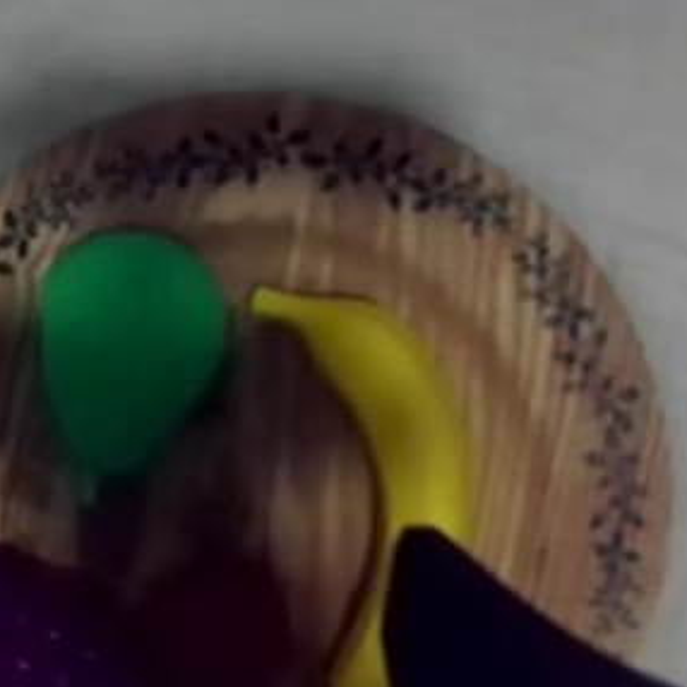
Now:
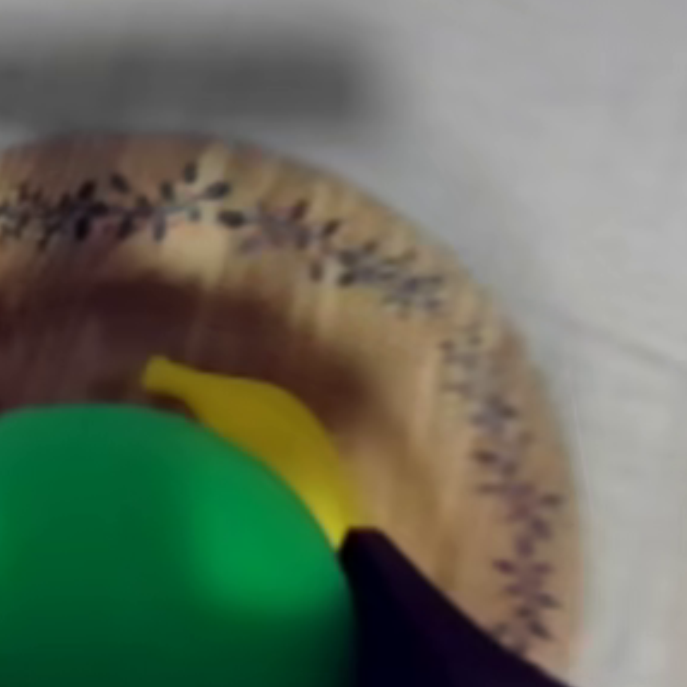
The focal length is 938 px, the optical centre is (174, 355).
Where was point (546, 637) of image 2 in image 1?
[640, 525]
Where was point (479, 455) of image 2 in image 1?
[559, 355]
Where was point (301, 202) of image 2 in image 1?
[375, 141]
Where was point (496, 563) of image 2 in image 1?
[586, 456]
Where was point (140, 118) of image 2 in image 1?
[225, 81]
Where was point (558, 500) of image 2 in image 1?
[636, 393]
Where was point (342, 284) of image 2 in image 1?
[419, 209]
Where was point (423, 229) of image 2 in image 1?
[485, 156]
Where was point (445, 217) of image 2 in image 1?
[504, 144]
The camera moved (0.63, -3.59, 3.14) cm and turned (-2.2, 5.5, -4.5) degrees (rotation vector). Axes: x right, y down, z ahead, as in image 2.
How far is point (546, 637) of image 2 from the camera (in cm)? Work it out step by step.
Match in image 1: (640, 525)
Lens distortion: too large to triangulate
Depth ≈ 29.5 cm
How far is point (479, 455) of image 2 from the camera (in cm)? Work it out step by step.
Match in image 1: (559, 355)
Lens distortion: too large to triangulate
Depth ≈ 29.5 cm
